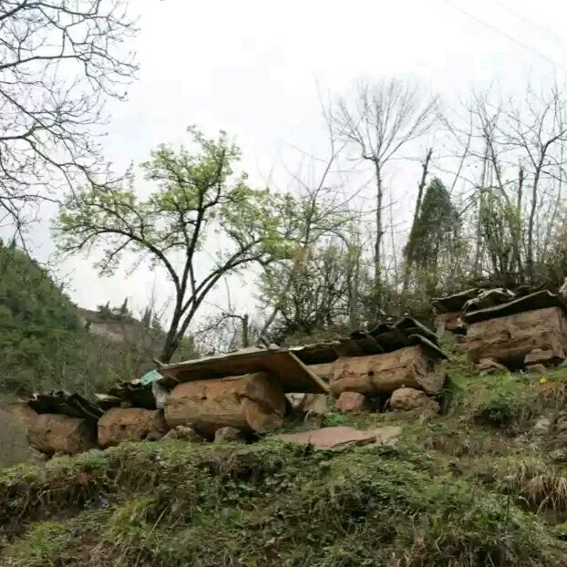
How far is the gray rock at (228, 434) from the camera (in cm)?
630.5
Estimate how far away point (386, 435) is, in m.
5.820
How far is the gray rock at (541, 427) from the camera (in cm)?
585.4
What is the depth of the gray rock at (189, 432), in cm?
686.3
